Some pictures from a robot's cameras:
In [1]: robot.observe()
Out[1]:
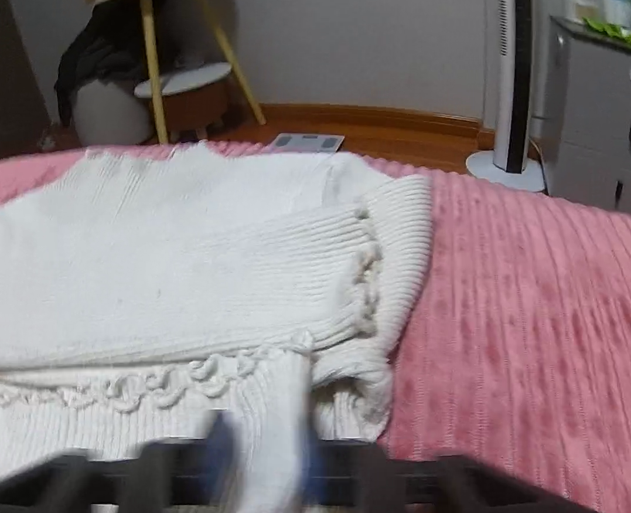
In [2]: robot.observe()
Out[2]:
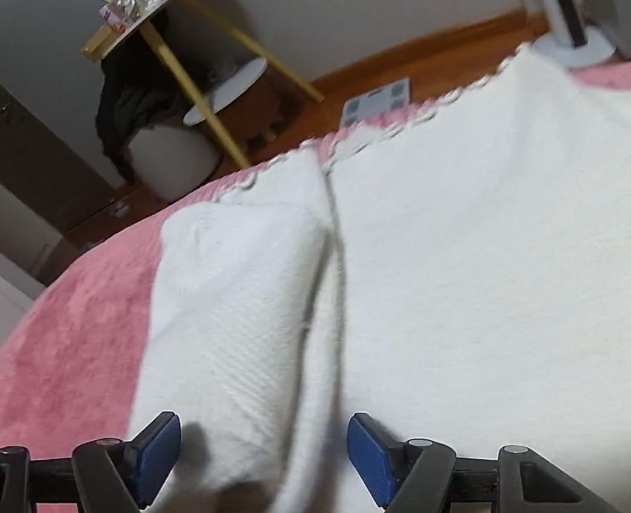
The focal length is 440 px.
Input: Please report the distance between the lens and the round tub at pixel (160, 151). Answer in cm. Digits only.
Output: 165.2
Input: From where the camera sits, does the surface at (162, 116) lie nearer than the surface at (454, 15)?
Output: No
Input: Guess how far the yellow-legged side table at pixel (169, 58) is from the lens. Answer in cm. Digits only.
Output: 133.0
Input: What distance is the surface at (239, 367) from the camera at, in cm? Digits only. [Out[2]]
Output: 16.4
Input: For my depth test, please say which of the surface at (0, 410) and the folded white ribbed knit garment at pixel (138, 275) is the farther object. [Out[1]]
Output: folded white ribbed knit garment at pixel (138, 275)
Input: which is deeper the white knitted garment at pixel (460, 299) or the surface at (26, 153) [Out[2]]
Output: surface at (26, 153)
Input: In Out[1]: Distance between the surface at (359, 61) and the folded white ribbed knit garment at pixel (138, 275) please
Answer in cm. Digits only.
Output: 157.8
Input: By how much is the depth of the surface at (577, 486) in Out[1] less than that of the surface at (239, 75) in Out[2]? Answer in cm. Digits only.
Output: 143.5
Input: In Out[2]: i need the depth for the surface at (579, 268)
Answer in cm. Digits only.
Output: 13.9
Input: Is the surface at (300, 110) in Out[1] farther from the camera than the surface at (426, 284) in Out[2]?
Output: Yes
